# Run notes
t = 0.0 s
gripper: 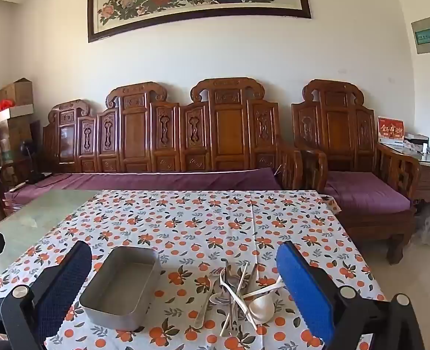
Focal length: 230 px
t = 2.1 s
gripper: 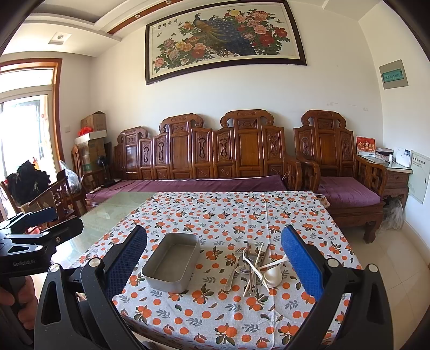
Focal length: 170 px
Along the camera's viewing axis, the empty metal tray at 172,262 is 0.47 meters out.
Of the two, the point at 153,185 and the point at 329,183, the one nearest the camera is the point at 329,183.
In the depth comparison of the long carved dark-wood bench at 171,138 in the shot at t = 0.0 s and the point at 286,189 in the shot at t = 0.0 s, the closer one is the point at 286,189 in the shot at t = 0.0 s.
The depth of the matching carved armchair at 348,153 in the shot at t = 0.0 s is 1.46 meters.
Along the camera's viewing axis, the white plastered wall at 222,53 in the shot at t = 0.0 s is 1.49 meters out.
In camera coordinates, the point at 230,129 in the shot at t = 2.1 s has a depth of 1.56 meters.
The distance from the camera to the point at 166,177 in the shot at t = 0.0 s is 1.49 meters.
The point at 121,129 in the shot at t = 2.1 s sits 1.92 meters from the camera.
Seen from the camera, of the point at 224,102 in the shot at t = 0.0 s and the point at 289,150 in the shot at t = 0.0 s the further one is the point at 224,102 in the shot at t = 0.0 s.
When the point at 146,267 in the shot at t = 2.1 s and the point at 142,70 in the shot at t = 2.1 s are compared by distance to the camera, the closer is the point at 146,267 in the shot at t = 2.1 s.
